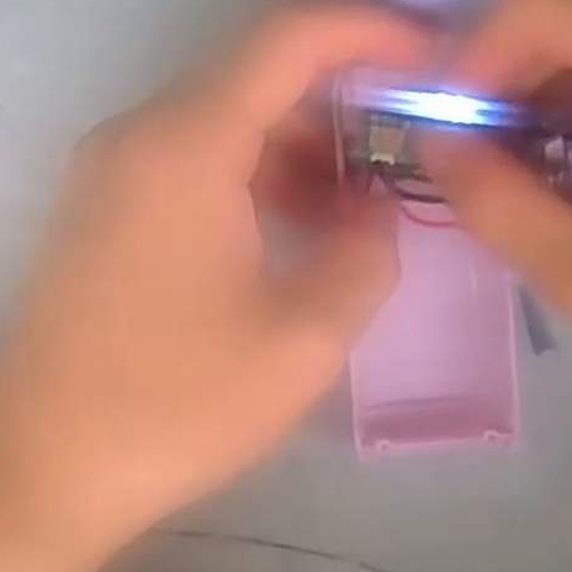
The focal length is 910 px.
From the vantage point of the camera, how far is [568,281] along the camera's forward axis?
191mm

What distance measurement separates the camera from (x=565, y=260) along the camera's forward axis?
0.191m

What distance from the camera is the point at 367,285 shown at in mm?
193

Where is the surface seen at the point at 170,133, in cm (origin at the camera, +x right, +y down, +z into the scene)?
(-2.3, -3.0, 18.1)

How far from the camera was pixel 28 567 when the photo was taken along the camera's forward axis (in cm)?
17.6

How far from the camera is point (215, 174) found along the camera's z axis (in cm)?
18.1

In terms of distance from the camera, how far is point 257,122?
0.617 ft

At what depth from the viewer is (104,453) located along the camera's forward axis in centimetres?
17.9

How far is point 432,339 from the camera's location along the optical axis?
242 millimetres

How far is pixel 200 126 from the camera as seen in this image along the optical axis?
182 mm

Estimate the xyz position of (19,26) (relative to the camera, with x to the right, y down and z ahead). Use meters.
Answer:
(-0.072, -0.070, 0.248)
